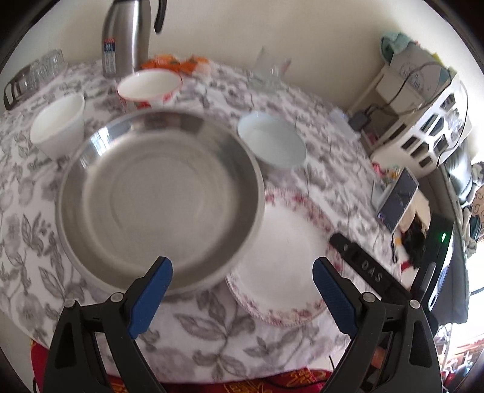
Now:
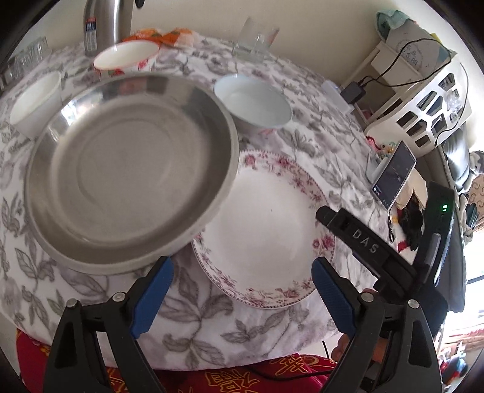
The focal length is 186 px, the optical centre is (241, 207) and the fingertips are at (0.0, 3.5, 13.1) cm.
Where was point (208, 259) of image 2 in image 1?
[236, 286]
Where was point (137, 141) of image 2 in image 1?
[169, 178]
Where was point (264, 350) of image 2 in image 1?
[281, 362]
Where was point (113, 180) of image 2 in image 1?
[147, 214]
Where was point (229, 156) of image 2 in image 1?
[257, 199]
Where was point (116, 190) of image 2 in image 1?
[151, 224]
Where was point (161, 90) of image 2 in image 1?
[188, 129]
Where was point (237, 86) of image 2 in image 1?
[257, 124]
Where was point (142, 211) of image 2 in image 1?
[177, 245]
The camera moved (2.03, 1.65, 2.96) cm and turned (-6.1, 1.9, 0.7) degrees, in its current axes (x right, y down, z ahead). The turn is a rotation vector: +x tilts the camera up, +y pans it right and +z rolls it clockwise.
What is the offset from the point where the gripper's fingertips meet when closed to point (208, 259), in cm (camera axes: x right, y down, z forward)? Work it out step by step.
In image 1: (236, 286)
Lens distortion: small
Corrected for the turn = (236, 286) rotated by (6.1, -1.9, -0.7) degrees = (231, 264)
Shift in x = 231 - 208 = 23 px
Pixels from centre = 231 - 241 = -10 px
Depth = (focal length · move right - pixels from centre · move ahead) / shift = (186 · 2.03 - (-10) · 2.96) / 23 = (377.58 - (-29.6)) / 23 = 407.18 / 23 = 17.7 cm
Right of the camera ≈ -3.2 cm
Down from the camera ≈ 5.1 cm
Offset = (right, down, depth) - fingertips = (-3.2, 5.1, 17.7) - (0.0, 3.5, 13.1) = (-3.2, 1.6, 4.6) cm
Between the fingers? no
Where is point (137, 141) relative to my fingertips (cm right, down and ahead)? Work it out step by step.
In image 1: (169, 178)
Lens distortion: too large to triangulate
Depth ≈ 17.0 cm
Right of the camera ≈ -11.3 cm
Down from the camera ≈ -7.3 cm
Offset = (right, down, depth) - fingertips = (-11.3, -7.3, 17.0) - (0.0, 3.5, 13.1) = (-11.3, -10.8, 3.9) cm
Between the fingers? no
